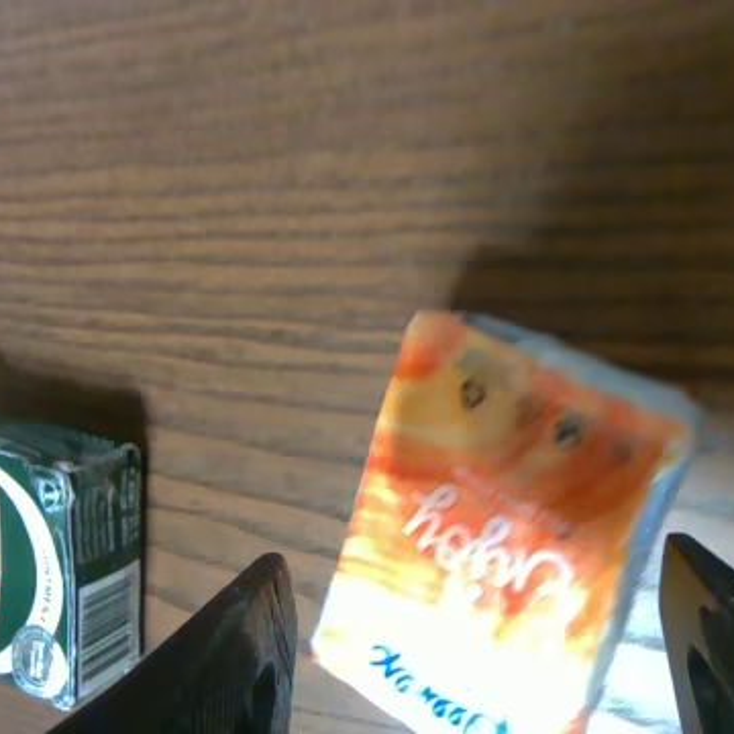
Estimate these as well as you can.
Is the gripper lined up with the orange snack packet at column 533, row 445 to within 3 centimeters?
Yes
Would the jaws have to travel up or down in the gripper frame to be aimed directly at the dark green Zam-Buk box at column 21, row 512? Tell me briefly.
Move the gripper down.
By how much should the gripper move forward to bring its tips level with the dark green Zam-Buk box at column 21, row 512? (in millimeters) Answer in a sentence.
The forward offset of the dark green Zam-Buk box at column 21, row 512 from the gripper's fingertips along the approach axis is 58 millimeters.
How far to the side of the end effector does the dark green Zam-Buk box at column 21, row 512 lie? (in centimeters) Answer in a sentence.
The arm's lateral step to align the jaws with the dark green Zam-Buk box at column 21, row 512 is 10.7 centimeters left.
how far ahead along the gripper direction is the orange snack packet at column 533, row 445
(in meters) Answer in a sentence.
The forward offset of the orange snack packet at column 533, row 445 from the gripper's fingertips along the approach axis is 0.019 meters.
